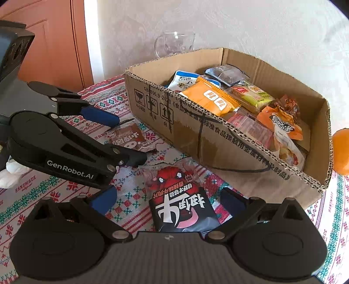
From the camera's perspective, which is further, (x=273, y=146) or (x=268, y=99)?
(x=268, y=99)

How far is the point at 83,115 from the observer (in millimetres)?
178

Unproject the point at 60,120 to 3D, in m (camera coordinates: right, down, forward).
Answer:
(-0.089, -0.024, 0.111)

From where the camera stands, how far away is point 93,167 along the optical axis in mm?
101

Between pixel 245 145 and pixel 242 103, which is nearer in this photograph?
pixel 245 145

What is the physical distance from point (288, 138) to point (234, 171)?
0.353 feet

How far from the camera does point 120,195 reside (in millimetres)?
151

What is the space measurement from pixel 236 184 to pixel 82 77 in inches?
36.01

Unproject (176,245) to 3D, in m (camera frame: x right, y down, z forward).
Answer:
(0.003, 0.034, 0.051)

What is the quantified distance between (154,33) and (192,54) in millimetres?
294

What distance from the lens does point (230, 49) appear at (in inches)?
11.30

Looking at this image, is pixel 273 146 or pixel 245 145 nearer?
pixel 245 145

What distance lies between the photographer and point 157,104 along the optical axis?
170mm

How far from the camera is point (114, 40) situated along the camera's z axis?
1.955 feet

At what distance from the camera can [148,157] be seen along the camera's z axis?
0.602ft

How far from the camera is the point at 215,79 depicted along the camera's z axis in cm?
25.1

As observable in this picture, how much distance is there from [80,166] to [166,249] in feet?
0.26
